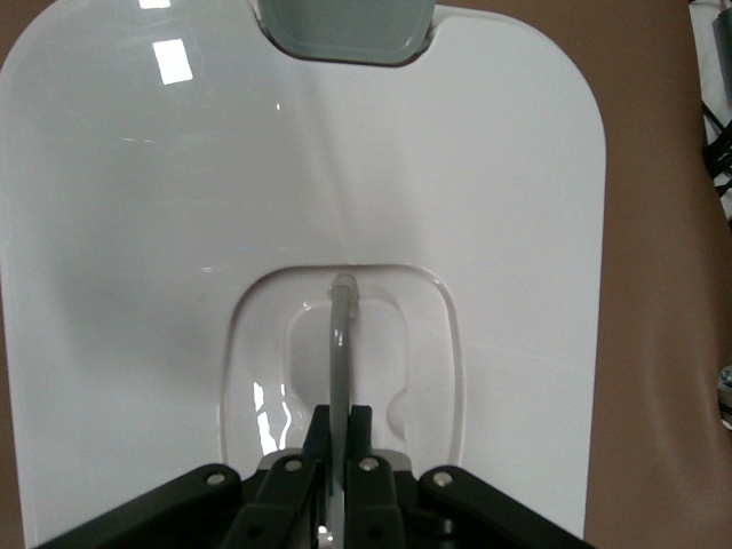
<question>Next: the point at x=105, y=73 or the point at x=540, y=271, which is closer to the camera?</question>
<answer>The point at x=105, y=73</answer>
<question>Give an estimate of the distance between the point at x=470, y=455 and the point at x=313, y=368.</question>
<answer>~3.1 inches</answer>
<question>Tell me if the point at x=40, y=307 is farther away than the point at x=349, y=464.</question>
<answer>Yep</answer>
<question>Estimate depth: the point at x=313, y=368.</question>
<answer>~7.0 inches</answer>
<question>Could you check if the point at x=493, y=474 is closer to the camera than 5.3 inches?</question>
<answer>Nope</answer>
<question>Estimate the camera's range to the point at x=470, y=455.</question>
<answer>~7.5 inches</answer>
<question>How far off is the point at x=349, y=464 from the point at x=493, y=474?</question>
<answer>~3.9 inches</answer>
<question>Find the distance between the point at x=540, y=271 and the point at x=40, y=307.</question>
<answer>~7.5 inches</answer>
